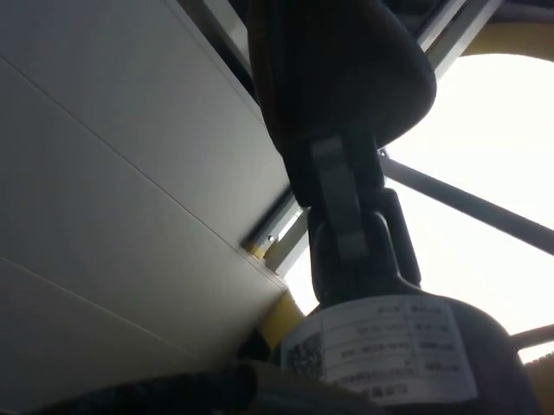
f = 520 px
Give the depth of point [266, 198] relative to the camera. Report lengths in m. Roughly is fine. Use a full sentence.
The range from the camera to point [266, 198] is 2.06 metres.
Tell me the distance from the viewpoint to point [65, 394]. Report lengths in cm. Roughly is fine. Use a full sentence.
Measured from the camera, point [65, 394] is 180 centimetres away.
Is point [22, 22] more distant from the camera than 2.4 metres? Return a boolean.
False
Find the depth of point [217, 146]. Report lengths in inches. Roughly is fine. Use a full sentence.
Measured from the camera, point [217, 146] is 71 inches away.
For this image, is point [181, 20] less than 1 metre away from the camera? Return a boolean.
False
